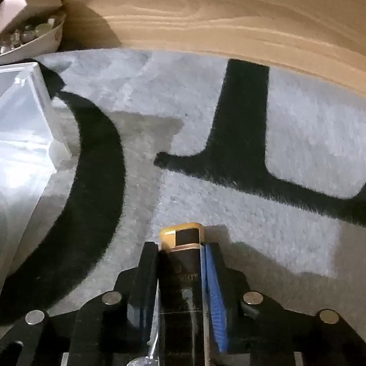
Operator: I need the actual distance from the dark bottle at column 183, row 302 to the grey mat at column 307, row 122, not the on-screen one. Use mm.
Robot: 169 millimeters
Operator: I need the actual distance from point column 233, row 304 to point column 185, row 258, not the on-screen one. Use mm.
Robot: 40 millimeters
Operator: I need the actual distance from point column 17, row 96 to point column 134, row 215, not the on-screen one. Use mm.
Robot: 94 millimeters
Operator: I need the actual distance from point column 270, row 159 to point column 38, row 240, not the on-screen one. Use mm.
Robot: 161 millimeters
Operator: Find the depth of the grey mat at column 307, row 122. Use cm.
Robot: 18.6 centimeters
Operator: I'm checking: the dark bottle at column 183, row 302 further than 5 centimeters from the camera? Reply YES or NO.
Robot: YES
